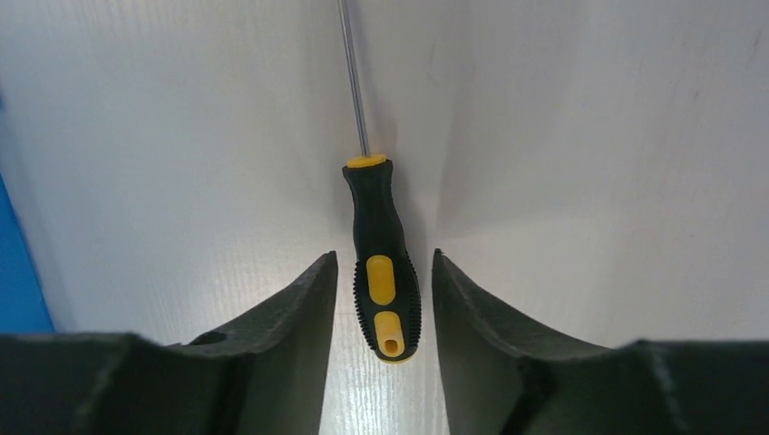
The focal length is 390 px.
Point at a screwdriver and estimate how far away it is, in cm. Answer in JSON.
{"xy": [375, 212], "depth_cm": 13.9}
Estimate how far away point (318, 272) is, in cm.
11.7
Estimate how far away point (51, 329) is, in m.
0.188
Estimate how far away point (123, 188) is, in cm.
15.7
